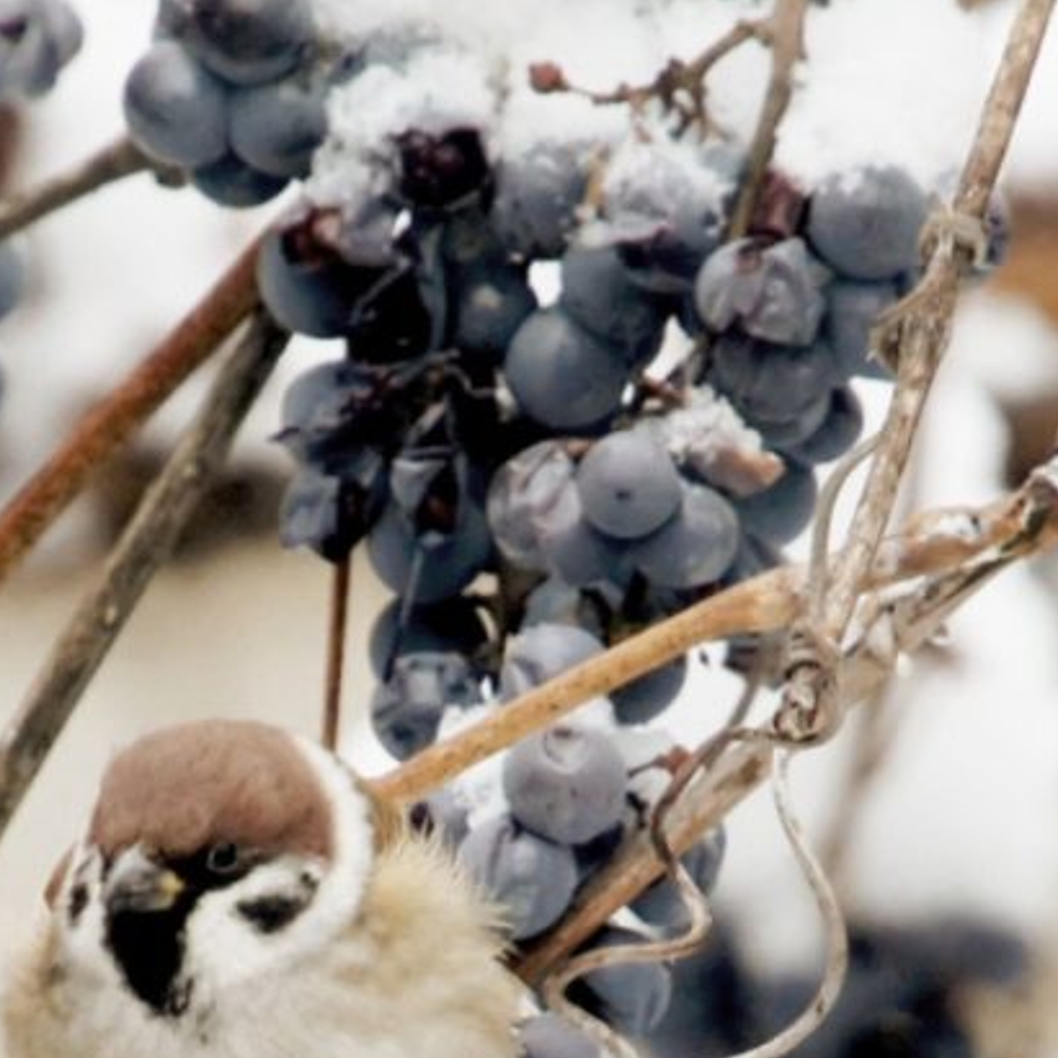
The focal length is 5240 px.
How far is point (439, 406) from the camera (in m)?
0.61
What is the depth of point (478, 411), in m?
0.61
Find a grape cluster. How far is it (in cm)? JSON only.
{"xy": [527, 409], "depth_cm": 60.4}
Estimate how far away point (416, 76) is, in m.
0.61
